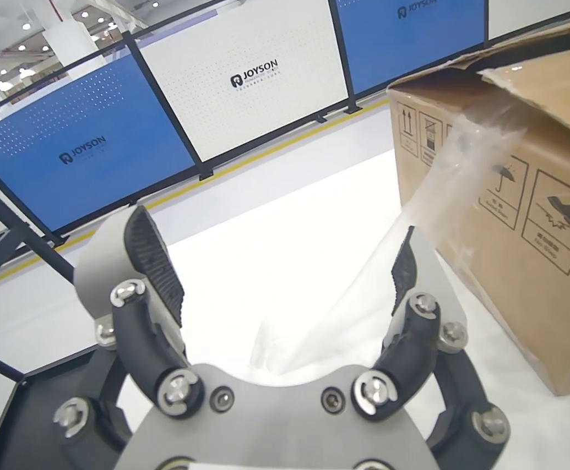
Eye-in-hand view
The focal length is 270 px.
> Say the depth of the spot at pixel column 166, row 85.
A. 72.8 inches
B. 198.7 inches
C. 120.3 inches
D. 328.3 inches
A
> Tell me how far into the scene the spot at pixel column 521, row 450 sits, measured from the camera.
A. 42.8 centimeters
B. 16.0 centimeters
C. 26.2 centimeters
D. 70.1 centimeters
B
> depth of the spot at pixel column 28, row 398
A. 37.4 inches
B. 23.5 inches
B
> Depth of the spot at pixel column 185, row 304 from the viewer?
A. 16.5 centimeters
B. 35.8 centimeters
B
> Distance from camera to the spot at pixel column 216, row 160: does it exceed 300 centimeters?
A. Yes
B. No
B
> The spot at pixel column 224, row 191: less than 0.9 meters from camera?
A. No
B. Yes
A
